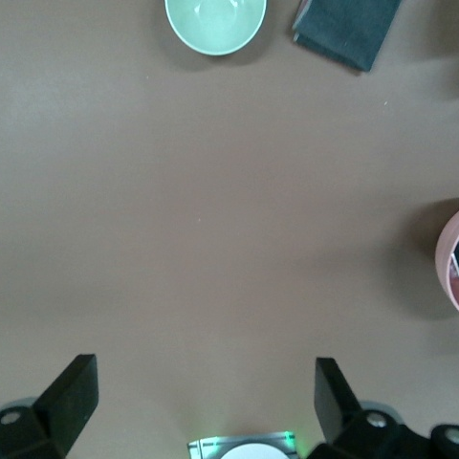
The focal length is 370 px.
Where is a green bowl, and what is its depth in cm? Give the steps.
Pixel: (215, 28)
Edge pixels: (172, 27), (259, 27)
Apparent span = 259 - 172 = 87 px
Physical span ≈ 10.8 cm
Distance = focal length * physical span / apparent span = 370 * 10.8 / 87 = 45.9 cm
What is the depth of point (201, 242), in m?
0.569
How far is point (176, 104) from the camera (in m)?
0.516
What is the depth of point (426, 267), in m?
0.581
